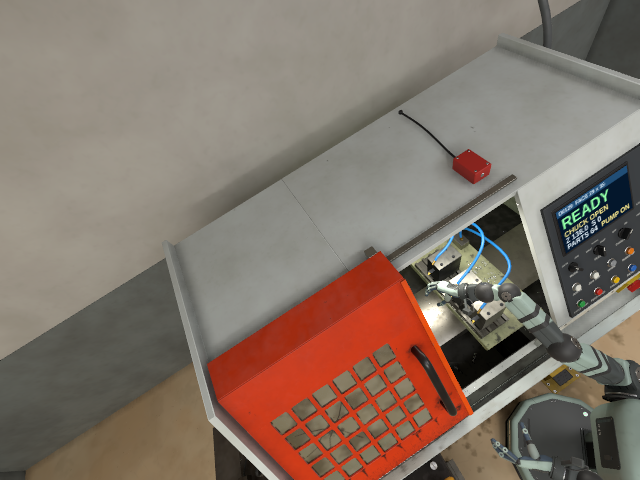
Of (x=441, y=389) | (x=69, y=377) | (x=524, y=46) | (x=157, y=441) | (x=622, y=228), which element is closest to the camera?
(x=441, y=389)

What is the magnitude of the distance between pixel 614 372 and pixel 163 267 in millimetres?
2026

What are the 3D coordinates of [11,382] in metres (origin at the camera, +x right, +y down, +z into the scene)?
(-1.818, 0.840, 1.850)

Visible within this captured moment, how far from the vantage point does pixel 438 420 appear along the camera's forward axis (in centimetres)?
106.2

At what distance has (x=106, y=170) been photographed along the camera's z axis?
4.317ft

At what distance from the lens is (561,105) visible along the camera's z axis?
3.546ft

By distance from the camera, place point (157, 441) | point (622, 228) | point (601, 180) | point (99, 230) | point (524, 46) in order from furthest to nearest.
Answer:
1. point (157, 441)
2. point (99, 230)
3. point (524, 46)
4. point (622, 228)
5. point (601, 180)

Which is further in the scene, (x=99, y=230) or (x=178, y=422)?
(x=178, y=422)

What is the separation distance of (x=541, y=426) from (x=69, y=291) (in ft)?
8.396

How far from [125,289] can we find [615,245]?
2.274 m

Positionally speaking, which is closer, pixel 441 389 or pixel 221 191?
pixel 441 389

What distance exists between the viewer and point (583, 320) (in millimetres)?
1407

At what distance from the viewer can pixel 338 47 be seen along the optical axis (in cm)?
143.6

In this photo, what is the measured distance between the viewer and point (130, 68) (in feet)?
3.688

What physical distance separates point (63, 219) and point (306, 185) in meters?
1.082

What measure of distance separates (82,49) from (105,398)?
2.465 m

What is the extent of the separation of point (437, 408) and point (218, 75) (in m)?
1.487

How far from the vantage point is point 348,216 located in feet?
3.541

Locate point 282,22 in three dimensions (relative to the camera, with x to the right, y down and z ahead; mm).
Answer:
(-150, -871, 1257)

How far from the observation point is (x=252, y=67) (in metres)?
1.317

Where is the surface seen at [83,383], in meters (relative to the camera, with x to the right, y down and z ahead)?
(-1.635, 0.992, 2.169)

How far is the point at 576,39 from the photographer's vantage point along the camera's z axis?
87.10 inches

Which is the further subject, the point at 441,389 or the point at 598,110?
the point at 598,110
